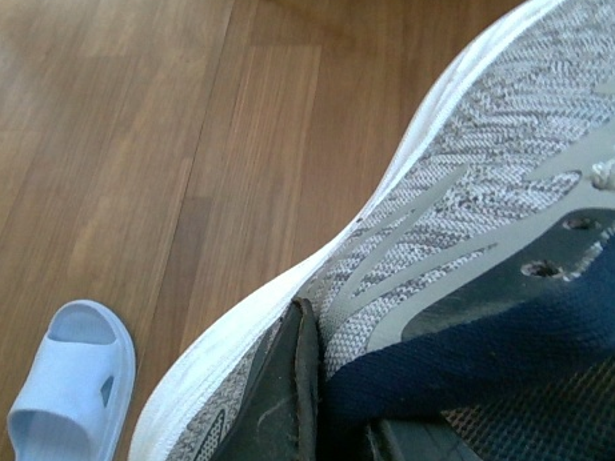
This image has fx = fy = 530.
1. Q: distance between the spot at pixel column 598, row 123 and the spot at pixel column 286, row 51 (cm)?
64.9 centimeters.
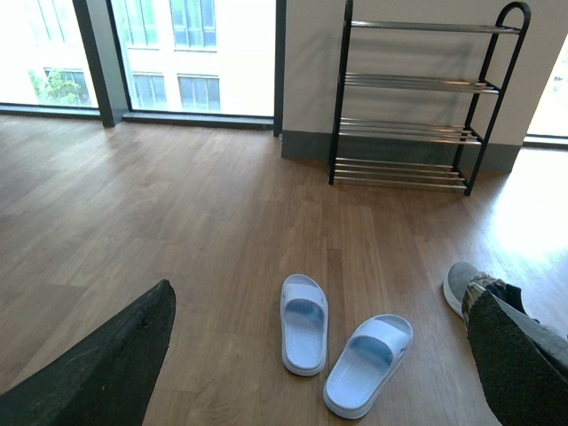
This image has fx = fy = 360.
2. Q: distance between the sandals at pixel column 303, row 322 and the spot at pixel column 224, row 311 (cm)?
18.2 centimeters.
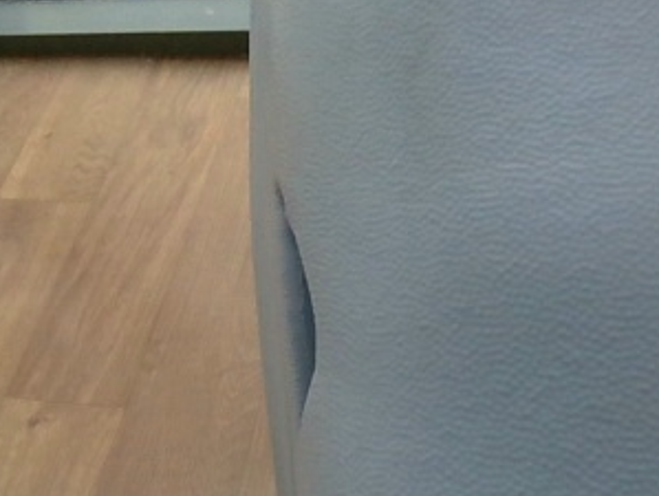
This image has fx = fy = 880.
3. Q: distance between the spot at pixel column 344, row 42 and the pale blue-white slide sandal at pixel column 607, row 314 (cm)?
3.1 centimeters.
